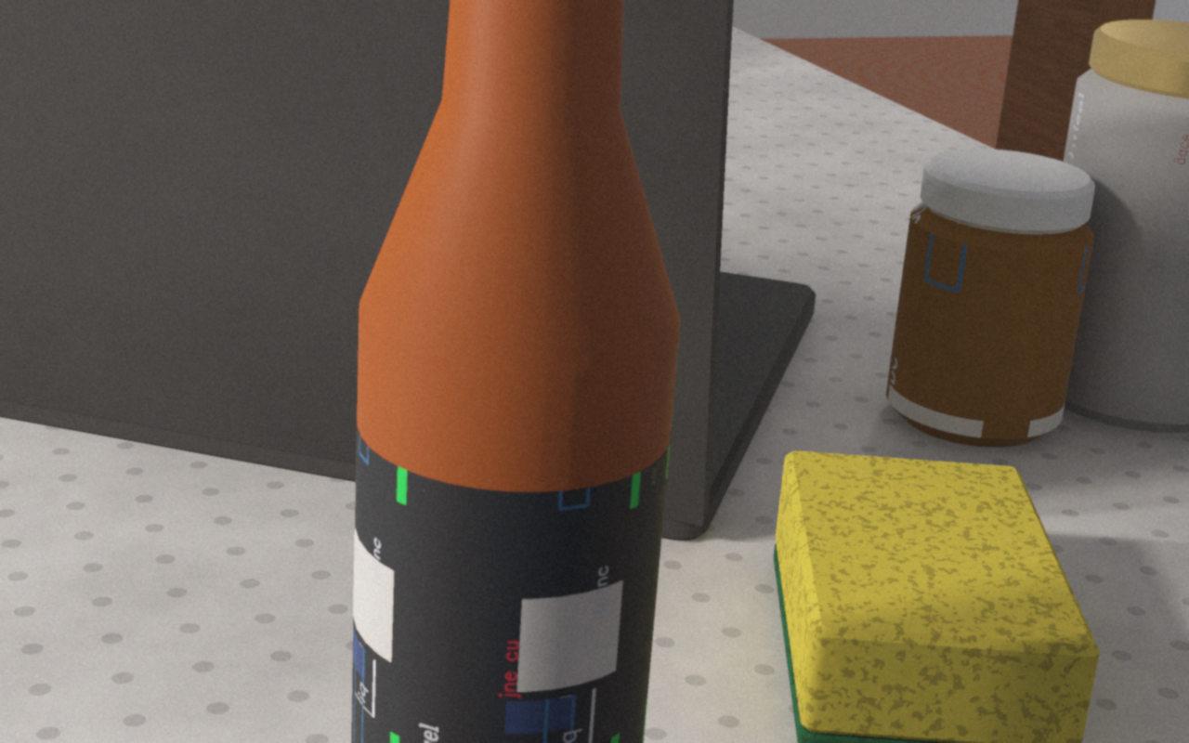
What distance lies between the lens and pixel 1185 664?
1.652ft

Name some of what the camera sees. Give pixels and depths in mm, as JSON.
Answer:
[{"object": "jar", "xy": [991, 296], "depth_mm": 611}]

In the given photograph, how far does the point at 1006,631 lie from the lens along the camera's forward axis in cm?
44.0

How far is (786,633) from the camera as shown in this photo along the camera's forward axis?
1.623 ft

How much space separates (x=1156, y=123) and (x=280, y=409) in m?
0.314

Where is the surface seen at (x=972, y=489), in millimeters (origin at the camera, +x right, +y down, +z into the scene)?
(109, 34, 516)

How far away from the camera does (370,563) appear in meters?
0.336

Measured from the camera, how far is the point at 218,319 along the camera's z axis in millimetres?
554

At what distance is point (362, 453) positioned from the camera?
0.332 metres

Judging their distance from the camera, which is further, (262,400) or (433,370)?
(262,400)

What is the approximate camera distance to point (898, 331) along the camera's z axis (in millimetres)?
645

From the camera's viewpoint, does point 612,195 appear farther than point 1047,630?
No

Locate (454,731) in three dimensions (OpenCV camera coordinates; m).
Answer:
(-0.026, 0.067, 0.334)

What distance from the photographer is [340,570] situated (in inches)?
20.55

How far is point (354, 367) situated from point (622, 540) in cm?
23.7

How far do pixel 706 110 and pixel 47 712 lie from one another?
0.227 m

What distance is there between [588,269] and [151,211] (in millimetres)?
266

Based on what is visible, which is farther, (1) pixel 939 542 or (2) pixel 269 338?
(2) pixel 269 338
